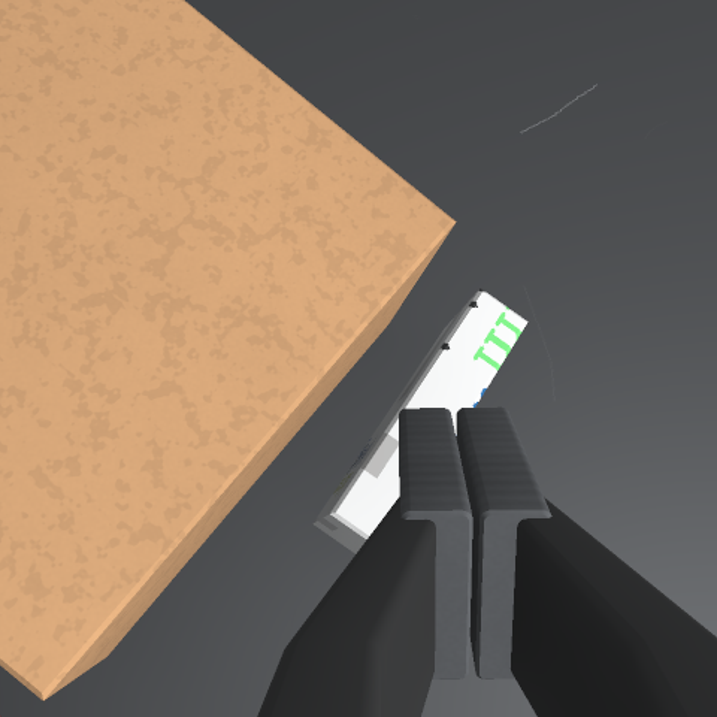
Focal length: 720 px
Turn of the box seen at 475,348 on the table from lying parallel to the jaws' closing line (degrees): 56°
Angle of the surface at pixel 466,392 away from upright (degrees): 90°
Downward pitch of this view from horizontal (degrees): 70°
